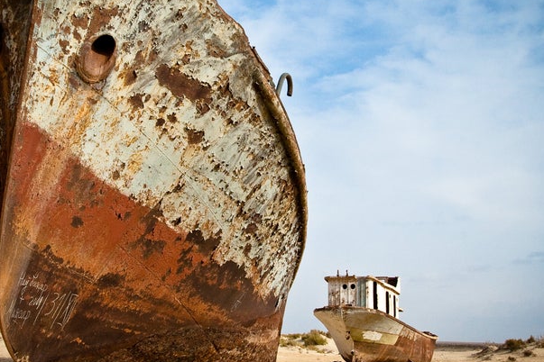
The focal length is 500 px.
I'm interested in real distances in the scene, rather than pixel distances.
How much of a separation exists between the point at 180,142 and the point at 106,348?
1.63m

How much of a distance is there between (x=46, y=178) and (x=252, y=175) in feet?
5.59

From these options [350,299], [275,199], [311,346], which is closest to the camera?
[275,199]

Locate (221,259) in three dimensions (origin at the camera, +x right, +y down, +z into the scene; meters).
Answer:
(-0.43, 0.66, 4.30)

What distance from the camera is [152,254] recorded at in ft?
12.4

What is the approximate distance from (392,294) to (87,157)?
1128cm

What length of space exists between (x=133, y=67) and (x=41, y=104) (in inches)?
26.1

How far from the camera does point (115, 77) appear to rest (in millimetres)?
3323

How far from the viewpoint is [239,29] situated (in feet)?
12.8

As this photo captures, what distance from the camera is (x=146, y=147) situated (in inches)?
140

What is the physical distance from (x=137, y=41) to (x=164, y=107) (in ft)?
1.64

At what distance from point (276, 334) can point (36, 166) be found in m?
3.57

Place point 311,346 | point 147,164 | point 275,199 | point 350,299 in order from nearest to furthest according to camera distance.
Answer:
point 147,164 → point 275,199 → point 350,299 → point 311,346

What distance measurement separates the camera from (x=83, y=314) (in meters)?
3.53

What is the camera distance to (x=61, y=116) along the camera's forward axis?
3.16 m

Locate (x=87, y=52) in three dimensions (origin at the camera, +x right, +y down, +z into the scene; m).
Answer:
(-1.22, -0.85, 3.20)

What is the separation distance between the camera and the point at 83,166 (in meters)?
3.30

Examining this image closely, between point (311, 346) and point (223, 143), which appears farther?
point (311, 346)

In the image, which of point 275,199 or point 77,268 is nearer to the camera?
point 77,268

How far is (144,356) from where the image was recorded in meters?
4.13

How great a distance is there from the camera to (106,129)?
3341 millimetres

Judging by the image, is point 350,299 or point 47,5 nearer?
point 47,5

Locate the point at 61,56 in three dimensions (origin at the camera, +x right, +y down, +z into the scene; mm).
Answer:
(-1356, -803, 3111)
